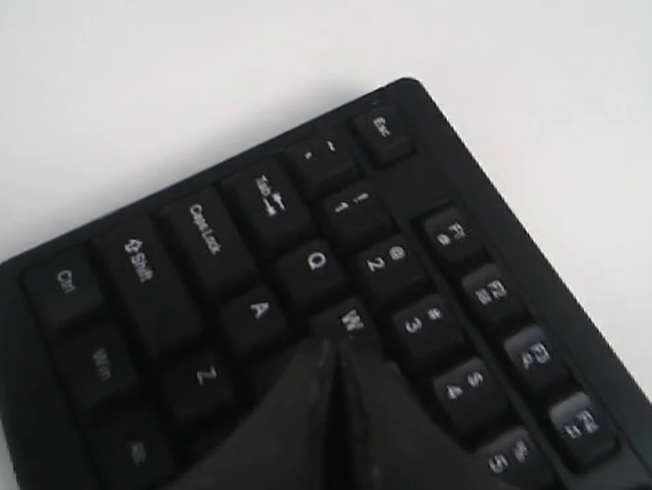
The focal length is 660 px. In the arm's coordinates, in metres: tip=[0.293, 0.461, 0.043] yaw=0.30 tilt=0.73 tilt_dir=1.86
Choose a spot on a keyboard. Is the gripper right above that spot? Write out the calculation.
Keyboard: pixel (136, 333)
Going straight down, the gripper lands at: (324, 442)
Gap right in the picture: about -0.048 m
Gap up in the picture: about 0.024 m
Picture right, in the arm's axes = (cos(yaw), sin(yaw)) = (cos(0.30), sin(0.30)) = (0.955, 0.296)
Picture up, in the arm's axes = (-sin(yaw), cos(yaw)) = (-0.296, 0.955)
Move = gap right * picture right + gap up * picture up = -0.048 * (0.955, 0.296) + 0.024 * (-0.296, 0.955) = (-0.053, 0.009) m
Target = tip + move = (0.293, 0.461) + (-0.053, 0.009) = (0.240, 0.470) m
Distance to move = sqrt((-0.053)^2 + 0.009^2) = 0.054 m
Lined up (within 0.02 m)? 0.054 >= 0.02, so no
